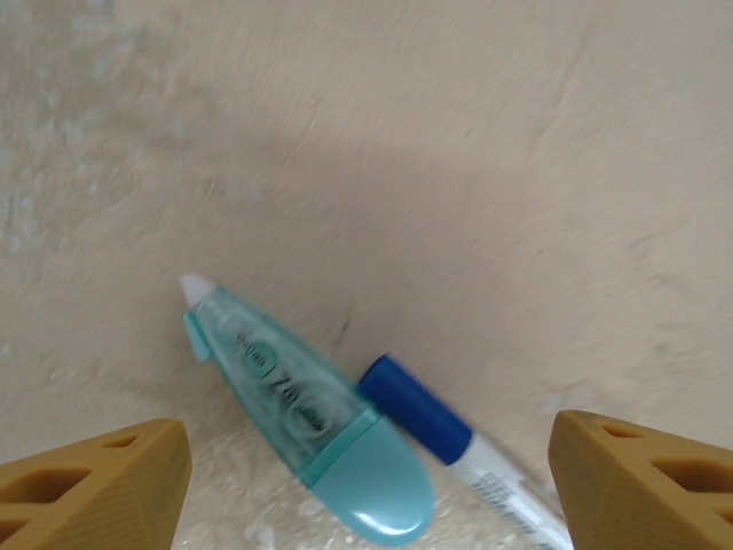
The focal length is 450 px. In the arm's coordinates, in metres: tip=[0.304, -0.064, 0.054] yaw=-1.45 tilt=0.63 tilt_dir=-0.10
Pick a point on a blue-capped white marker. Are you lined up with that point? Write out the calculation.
Blue-capped white marker: pixel (418, 409)
Where the gripper would land if lowered vertically: (357, 423)
Offset right in the image ≈ 0.016 m
Offset up in the image ≈ 0.002 m
Image right, in the arm's axes = (cos(yaw), sin(yaw)) = (cos(-1.45), sin(-1.45)) = (0.121, -0.993)
Image up, in the arm's axes = (-sin(yaw), cos(yaw)) = (0.993, 0.121)
Move = offset right × image right + offset up × image up = 0.016 × (0.121, -0.993) + 0.002 × (0.993, 0.121) = (0.004, -0.016) m
New position = tip + move = (0.304, -0.064) + (0.004, -0.016) = (0.308, -0.080) m
Distance to move = √(0.004² + (-0.016)²) = 0.016 m
Lined up (within 0.02 m)? 0.016 < 0.02, so yes
